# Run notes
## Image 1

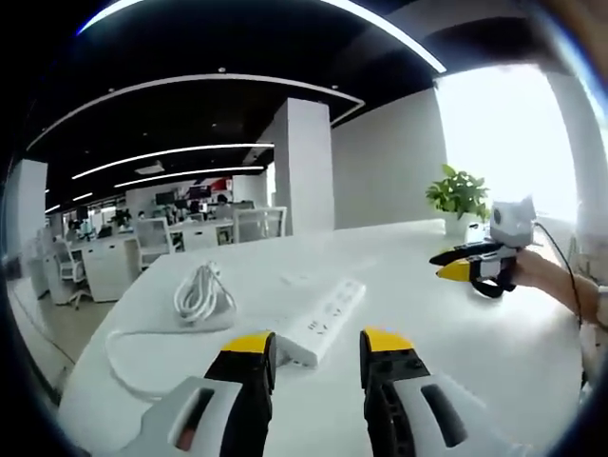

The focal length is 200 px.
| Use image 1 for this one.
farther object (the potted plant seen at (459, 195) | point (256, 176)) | Point (256, 176). |
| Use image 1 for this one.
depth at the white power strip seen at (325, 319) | 0.244 metres. |
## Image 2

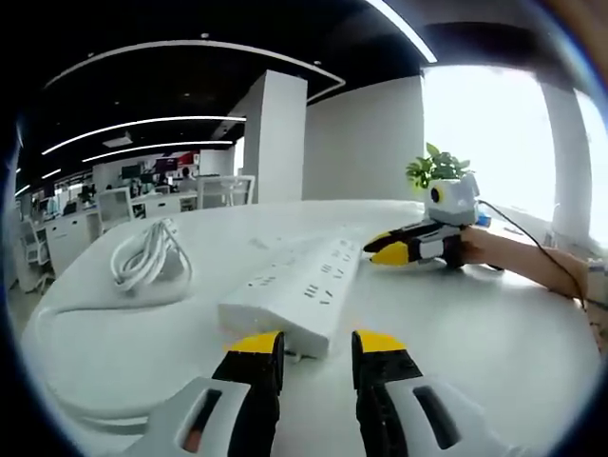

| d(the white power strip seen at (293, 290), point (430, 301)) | 0.147 metres. |
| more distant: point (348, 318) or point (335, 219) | Point (335, 219). |
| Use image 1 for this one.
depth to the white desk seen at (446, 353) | 0.179 metres. |
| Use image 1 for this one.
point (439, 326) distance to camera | 0.230 metres. |
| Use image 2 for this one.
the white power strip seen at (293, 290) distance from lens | 0.145 metres. |
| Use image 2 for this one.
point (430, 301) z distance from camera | 0.181 metres. |
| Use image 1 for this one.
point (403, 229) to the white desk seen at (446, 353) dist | 0.942 metres. |
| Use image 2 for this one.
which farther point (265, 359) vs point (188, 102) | Point (188, 102). |
